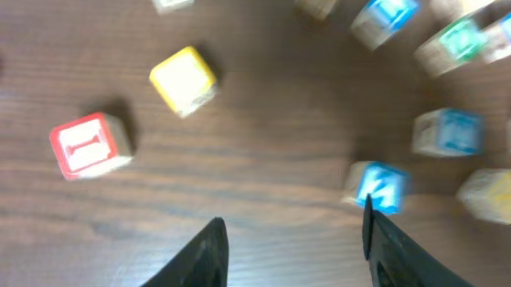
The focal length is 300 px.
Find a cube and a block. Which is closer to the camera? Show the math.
Cube: at (498, 195), depth: about 21.7 cm
Block: at (90, 143), depth: about 17.7 cm
Depths: 17.7 < 21.7
Closer to the camera: block
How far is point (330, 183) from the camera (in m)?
0.230
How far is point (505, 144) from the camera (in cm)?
25.8
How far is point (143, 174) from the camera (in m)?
0.209
